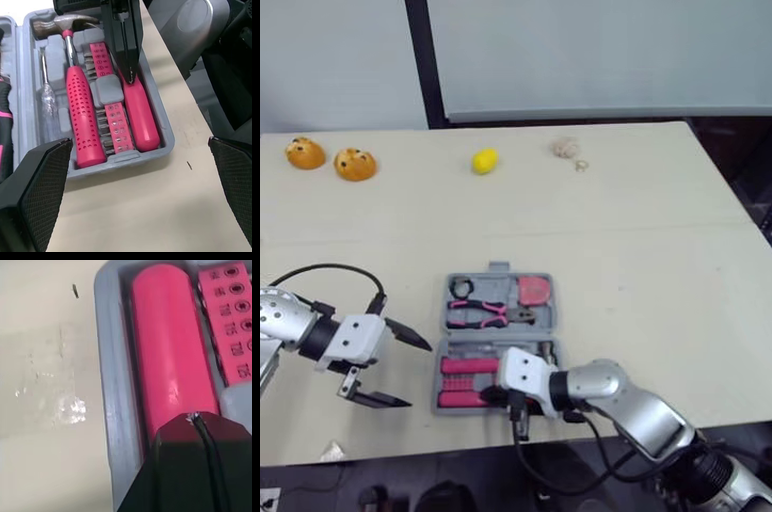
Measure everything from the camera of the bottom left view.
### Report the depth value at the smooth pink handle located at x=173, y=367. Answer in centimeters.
roughly 12.0 centimeters

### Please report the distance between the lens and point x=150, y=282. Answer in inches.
roughly 5.4 inches

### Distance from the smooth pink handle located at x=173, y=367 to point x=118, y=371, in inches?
roughly 0.6 inches

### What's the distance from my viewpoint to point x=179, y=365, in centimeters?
roughly 12.0 centimeters

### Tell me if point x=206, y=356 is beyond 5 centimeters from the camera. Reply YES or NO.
YES

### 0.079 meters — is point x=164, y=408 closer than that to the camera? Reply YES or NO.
NO

